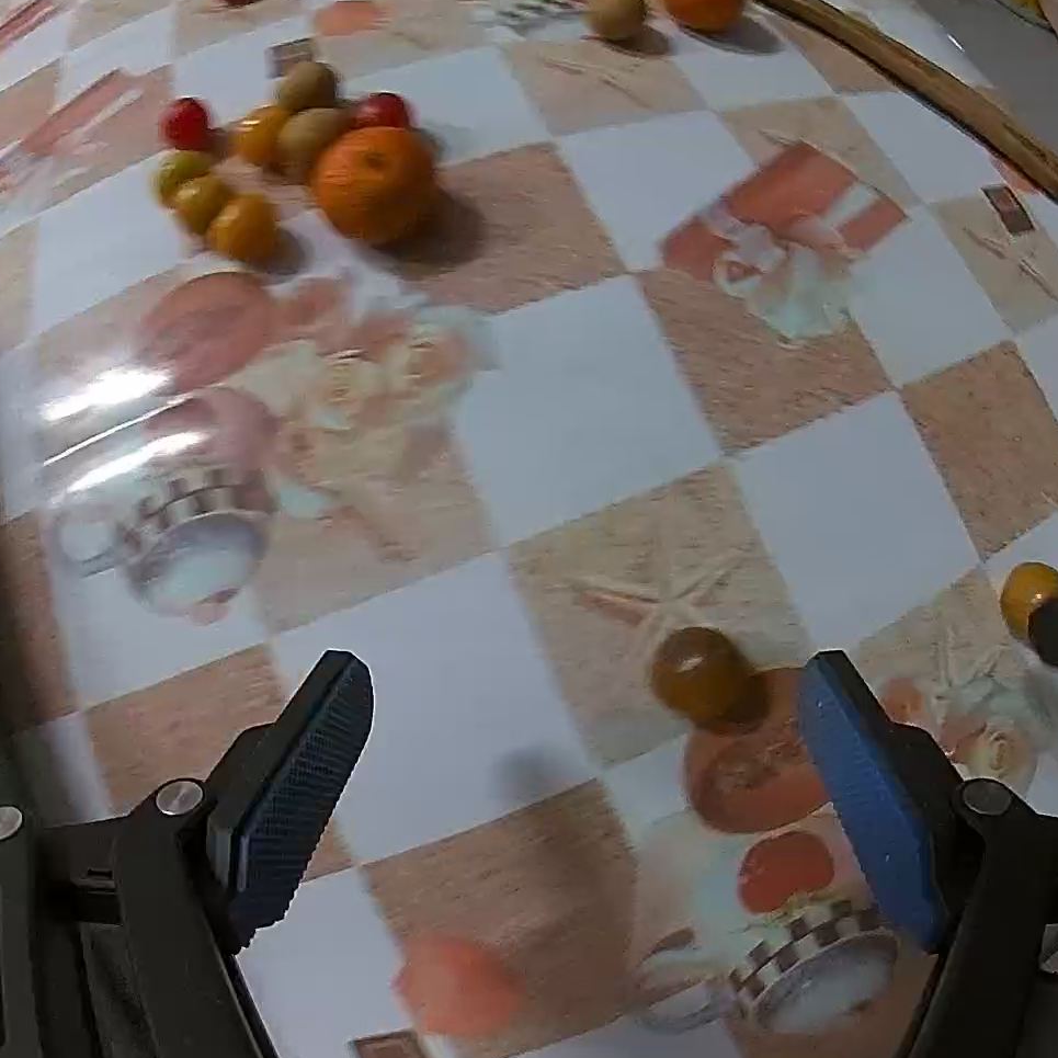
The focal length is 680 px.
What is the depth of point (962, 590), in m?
0.18
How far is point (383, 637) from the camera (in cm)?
16.2
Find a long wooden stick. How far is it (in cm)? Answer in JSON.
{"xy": [799, 6], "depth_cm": 25.2}
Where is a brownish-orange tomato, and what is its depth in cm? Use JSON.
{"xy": [697, 669], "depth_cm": 15.0}
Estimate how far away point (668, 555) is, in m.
0.18
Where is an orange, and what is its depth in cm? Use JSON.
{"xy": [374, 183], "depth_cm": 17.1}
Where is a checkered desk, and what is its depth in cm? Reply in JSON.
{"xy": [580, 411], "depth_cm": 18.5}
